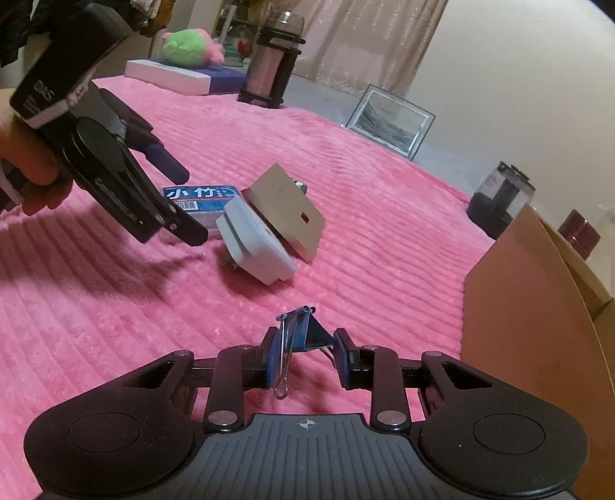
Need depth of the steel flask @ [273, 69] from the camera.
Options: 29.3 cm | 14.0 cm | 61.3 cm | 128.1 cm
61.3 cm
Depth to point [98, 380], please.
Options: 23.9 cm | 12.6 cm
12.6 cm
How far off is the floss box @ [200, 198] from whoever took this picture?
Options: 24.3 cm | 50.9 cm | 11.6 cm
24.3 cm
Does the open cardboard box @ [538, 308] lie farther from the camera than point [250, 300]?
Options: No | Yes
No
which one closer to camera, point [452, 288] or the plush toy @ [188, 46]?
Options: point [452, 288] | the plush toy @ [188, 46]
point [452, 288]
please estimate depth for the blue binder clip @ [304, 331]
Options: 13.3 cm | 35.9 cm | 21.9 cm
13.3 cm
